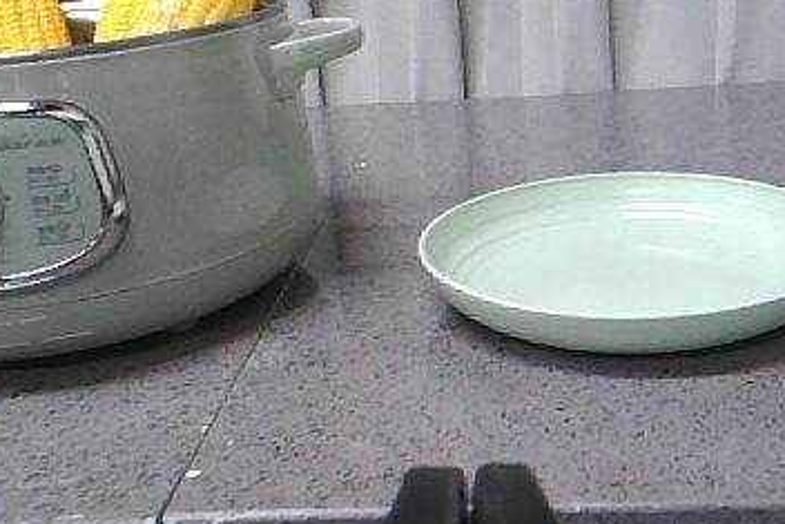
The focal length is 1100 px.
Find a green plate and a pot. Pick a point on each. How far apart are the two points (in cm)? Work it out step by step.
Green plate: pixel (621, 262), depth ≈ 52.9 cm
Pot: pixel (85, 195), depth ≈ 42.8 cm
Difference across the image ≈ 22.2 cm
Depth difference = 52.9 - 42.8 = 10.1 cm
Distance = √(difference across the image² + depth difference²) = √(22.2² + 10.1²) = 24.4 cm
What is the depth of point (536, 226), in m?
0.567
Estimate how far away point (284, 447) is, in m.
0.400
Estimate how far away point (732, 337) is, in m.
0.432
